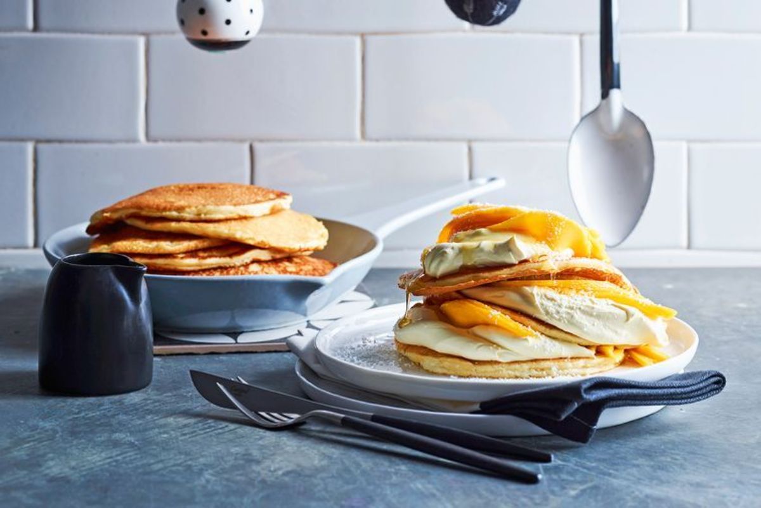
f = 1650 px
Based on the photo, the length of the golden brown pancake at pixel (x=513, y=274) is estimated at 132 mm.
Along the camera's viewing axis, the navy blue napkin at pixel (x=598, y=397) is 899 mm out.
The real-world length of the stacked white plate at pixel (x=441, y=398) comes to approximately 225 mm.
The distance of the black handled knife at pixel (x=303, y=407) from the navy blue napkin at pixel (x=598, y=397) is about 168 mm.
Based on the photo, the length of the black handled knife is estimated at 208 mm.
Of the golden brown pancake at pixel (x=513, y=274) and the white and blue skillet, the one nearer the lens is the golden brown pancake.
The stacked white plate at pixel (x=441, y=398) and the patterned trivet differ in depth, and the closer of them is the stacked white plate.
